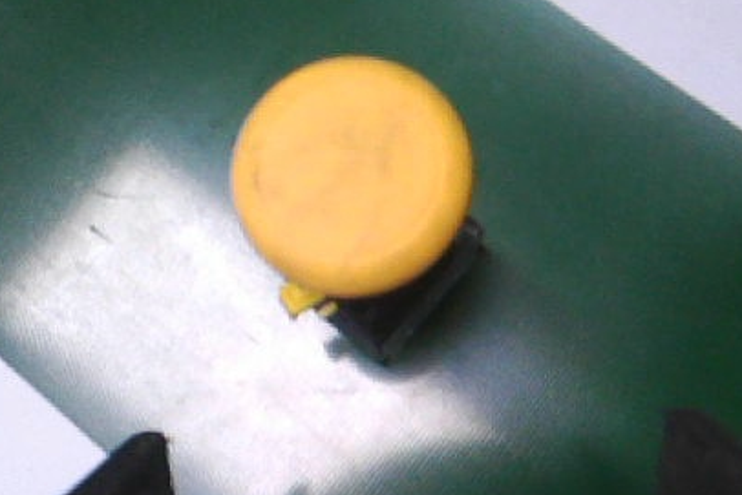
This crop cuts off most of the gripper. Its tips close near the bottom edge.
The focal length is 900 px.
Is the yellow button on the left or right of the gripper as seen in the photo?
left
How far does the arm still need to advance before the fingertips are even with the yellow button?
roughly 3.1 cm
